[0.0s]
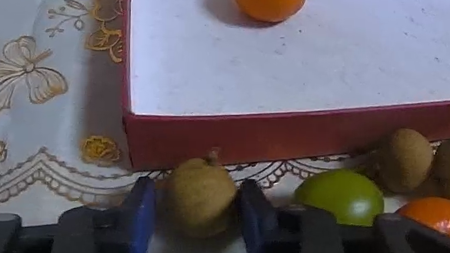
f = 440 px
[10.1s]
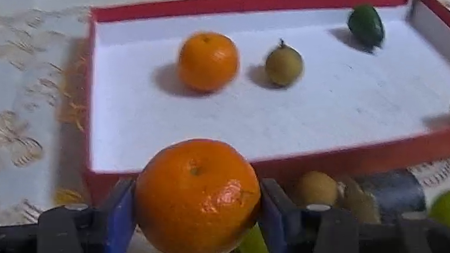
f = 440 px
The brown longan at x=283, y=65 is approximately 27 mm in width.
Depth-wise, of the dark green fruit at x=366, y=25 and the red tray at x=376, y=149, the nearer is the red tray.
